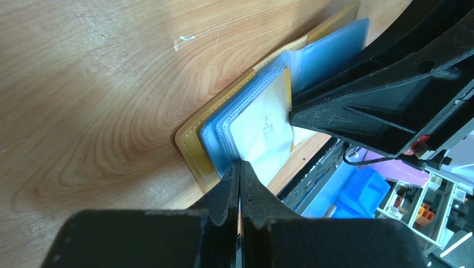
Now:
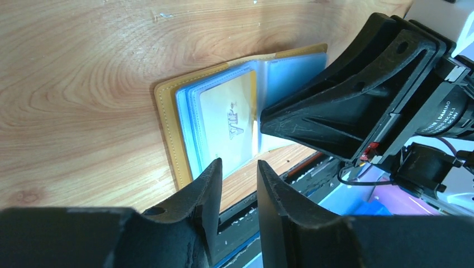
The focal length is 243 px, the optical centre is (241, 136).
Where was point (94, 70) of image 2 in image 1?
[99, 136]
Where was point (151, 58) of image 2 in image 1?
[171, 99]
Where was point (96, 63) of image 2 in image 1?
[101, 127]
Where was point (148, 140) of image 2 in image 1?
[173, 192]
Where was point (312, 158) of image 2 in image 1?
[322, 148]
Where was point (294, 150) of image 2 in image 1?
[310, 147]
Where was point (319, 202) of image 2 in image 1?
[325, 184]
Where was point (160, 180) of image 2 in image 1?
hidden
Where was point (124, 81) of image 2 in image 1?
[140, 136]
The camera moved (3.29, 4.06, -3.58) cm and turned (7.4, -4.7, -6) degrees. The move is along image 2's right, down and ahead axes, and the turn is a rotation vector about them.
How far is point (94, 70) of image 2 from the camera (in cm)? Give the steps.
In image 1: (99, 136)
Lens distortion: small
Without the rotation = (99, 136) rotated by (-7.4, 4.7, 6) degrees = (123, 154)
Parallax in y = 154 - 70 = 84 px
Pixels from centre = 154 - 136 = 18 px
Depth = (focal length * move down - pixels from centre * move ahead) / parallax = (243 * 4.06 - 18 * (-3.58)) / 84 = (986.58 - (-64.44)) / 84 = 1051.02 / 84 = 12.5 cm
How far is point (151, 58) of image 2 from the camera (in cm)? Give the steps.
In image 1: (171, 99)
Lens distortion: small
Without the rotation = (171, 99) rotated by (-7.4, 4.7, 6) degrees = (195, 125)
Parallax in y = 125 - 58 = 67 px
Pixels from centre = 125 - 136 = -11 px
Depth = (focal length * move down - pixels from centre * move ahead) / parallax = (243 * 4.06 - (-11) * (-3.58)) / 67 = (986.58 - 39.38) / 67 = 947.2 / 67 = 14.1 cm
